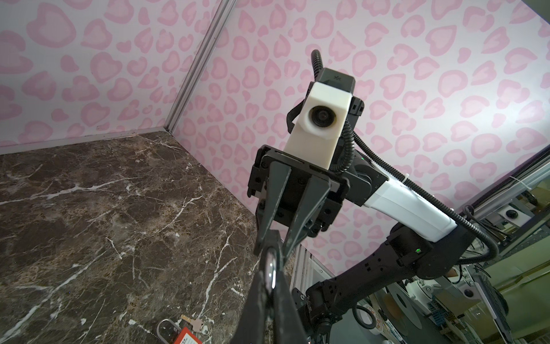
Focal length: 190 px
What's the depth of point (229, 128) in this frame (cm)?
78 cm.
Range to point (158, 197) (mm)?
546 mm.
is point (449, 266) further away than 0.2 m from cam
Yes.
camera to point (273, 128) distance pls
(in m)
0.74 m.
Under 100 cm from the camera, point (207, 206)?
Yes.
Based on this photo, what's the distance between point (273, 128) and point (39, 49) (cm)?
59 cm.
